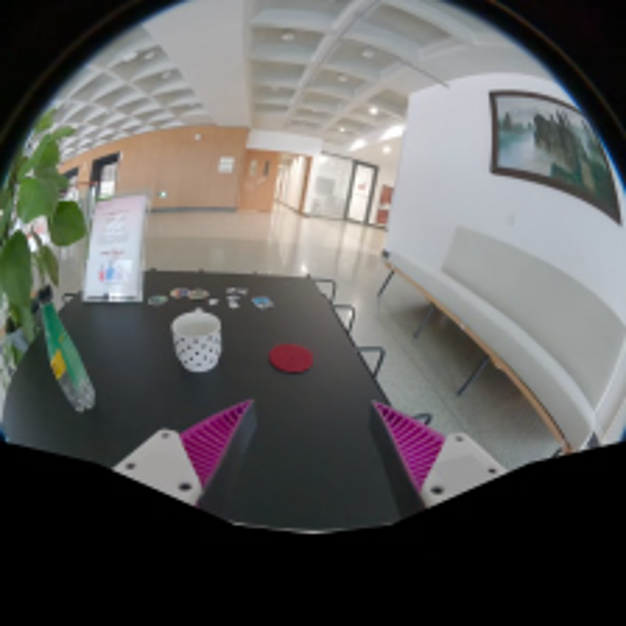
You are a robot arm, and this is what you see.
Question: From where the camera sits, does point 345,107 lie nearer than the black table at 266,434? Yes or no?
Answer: No.

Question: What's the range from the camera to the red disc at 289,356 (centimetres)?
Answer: Approximately 50 cm.

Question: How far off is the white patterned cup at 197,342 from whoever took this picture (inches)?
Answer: Approximately 14 in.

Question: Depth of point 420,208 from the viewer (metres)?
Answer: Approximately 2.74 m.

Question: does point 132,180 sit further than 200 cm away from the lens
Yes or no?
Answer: Yes.

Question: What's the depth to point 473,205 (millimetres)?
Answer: Approximately 1836 mm.

